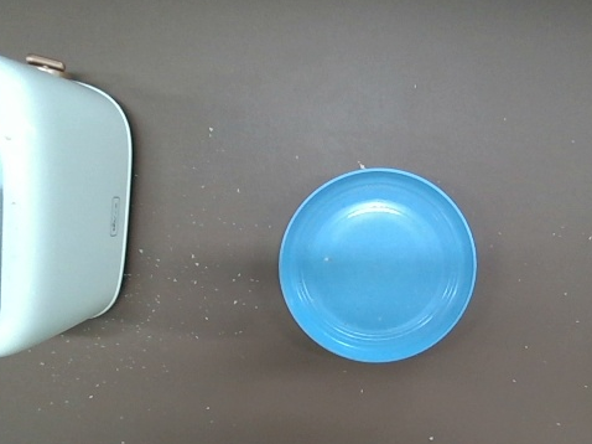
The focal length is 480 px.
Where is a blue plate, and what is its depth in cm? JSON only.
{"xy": [378, 264], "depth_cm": 49.9}
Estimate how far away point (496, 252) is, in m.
0.504
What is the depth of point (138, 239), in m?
0.497
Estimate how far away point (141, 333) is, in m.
0.518
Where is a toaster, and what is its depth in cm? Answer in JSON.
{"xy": [36, 143], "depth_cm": 32.7}
